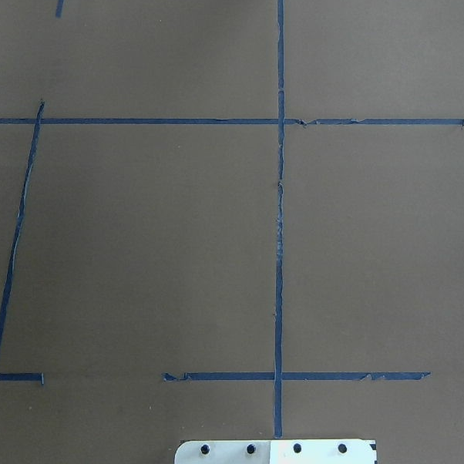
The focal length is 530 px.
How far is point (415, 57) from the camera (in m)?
0.944
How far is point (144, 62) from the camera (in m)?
0.937
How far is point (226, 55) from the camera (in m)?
0.942
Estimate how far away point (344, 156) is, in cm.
88.0
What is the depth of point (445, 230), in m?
0.837
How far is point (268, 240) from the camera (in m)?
0.826
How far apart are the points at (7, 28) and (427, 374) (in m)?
0.921
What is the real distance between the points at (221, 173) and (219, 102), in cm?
13.1
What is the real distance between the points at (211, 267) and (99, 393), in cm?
23.1
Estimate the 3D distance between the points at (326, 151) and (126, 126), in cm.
33.8
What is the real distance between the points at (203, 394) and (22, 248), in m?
0.356
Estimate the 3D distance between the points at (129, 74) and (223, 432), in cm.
59.9
